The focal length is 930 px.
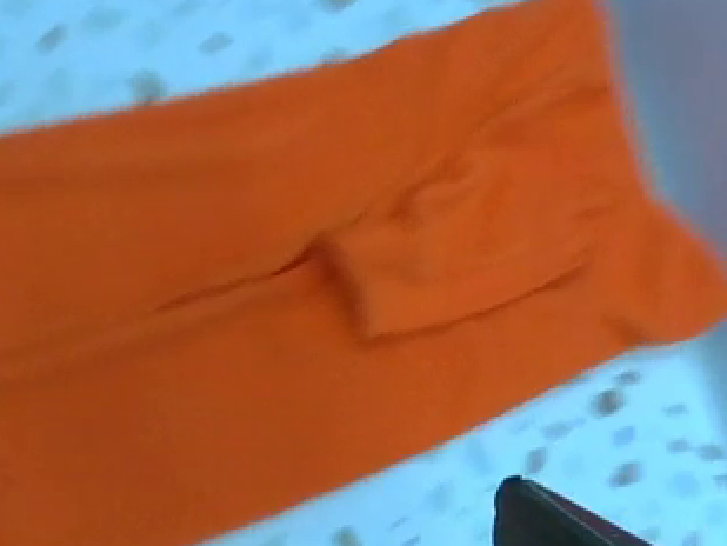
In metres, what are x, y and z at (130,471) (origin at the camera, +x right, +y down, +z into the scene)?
(-0.105, 0.090, 0.405)

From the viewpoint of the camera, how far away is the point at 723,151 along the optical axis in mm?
565

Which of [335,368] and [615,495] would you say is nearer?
[335,368]

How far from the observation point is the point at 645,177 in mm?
581

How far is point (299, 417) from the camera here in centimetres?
44.6

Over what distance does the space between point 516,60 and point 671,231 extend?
132mm

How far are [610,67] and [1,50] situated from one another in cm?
34.8

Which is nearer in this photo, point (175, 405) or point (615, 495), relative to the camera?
point (175, 405)

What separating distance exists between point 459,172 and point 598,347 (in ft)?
0.399

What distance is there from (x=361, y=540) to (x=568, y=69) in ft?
0.974

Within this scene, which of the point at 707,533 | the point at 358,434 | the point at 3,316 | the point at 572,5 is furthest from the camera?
the point at 572,5

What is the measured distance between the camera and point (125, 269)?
16.99 inches

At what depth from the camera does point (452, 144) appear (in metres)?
0.525

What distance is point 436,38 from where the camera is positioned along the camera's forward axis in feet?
1.785

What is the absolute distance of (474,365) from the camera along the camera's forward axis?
490 millimetres

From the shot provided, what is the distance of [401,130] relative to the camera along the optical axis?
0.515 metres

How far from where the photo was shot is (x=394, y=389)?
469mm

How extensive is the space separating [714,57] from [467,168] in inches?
6.18

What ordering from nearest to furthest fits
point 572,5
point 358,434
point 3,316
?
point 3,316
point 358,434
point 572,5

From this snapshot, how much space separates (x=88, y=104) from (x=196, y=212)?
0.075 m

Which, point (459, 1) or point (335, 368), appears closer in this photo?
point (335, 368)

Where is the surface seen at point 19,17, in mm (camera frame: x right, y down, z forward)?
(-167, -124, 449)

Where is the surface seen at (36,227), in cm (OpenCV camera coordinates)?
(-15.1, -2.2, 42.0)
